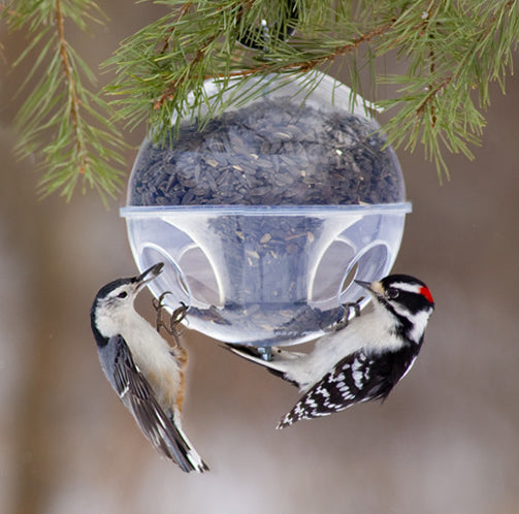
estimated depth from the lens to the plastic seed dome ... 23 in
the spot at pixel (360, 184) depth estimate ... 24 in
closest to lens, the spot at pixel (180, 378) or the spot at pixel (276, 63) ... The spot at pixel (276, 63)
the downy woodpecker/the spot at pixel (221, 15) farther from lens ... The downy woodpecker
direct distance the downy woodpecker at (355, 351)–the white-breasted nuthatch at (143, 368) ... 5 in
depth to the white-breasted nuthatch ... 26 in
